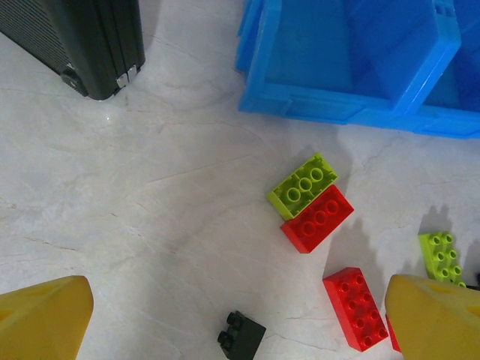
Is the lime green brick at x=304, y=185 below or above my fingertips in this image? above
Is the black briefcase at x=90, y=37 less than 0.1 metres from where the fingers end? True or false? false
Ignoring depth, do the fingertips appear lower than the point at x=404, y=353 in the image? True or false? false
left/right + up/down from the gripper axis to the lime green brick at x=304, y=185 0.065 metres right; 0.054 metres down
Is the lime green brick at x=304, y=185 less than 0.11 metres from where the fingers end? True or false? false
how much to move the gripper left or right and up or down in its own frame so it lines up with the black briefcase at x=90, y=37 0.092 metres left; 0.073 metres up
